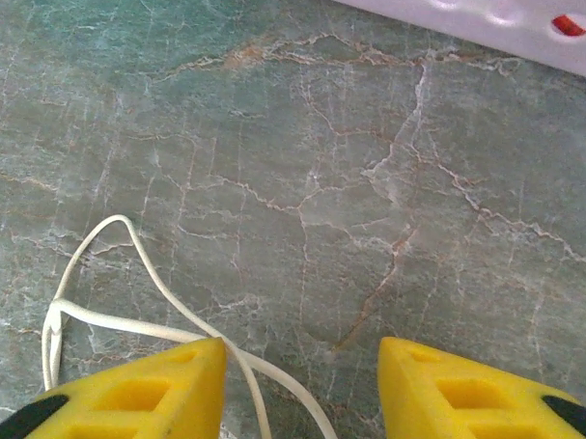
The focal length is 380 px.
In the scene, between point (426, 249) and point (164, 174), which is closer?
point (426, 249)

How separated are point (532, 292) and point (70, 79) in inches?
7.01

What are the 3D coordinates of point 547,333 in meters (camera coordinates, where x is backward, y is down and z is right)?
(-0.095, 0.029, 0.066)

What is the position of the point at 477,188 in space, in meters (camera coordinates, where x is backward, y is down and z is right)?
(-0.106, -0.009, 0.052)

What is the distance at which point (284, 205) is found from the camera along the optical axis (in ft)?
0.391

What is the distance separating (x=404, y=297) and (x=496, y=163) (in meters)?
0.046

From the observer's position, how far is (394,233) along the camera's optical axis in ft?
0.359

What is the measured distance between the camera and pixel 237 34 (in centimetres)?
13.5

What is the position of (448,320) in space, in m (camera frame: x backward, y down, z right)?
(-0.102, 0.028, 0.042)

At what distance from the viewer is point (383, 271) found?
108mm

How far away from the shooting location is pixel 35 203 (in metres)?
0.145

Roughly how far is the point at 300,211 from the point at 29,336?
107 millimetres

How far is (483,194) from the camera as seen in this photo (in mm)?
105

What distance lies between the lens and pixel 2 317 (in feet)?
0.457

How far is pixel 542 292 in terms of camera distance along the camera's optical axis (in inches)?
3.83

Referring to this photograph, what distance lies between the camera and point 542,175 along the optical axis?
102 mm

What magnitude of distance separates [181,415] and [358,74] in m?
0.105

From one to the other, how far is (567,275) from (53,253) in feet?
0.539

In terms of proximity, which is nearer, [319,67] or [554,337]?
[554,337]

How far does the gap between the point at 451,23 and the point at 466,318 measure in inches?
3.27
